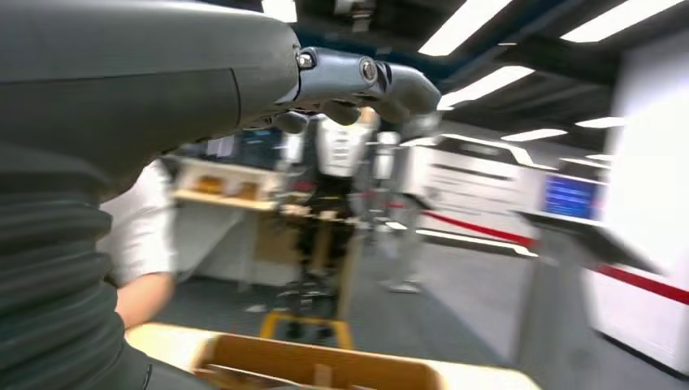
1. How far into the scene is the surface at [259, 366], counting from the camera (centimetres)? Round it. Write numbers in words.
Thirty centimetres
2. Please report the distance between the lens and the surface at [215, 357]. In centimetres, please. Round it. Write numbers in words.
Twenty-nine centimetres
3. How far back from the lens is the surface at [230, 341] (centimetres)? Round it. Write numbers in words.
Thirty centimetres
4. In three-dimensional space, how far apart are the surface at [259, 366] and the surface at [230, 341] (centimetres)? Round it. Write numbers in words.
Three centimetres
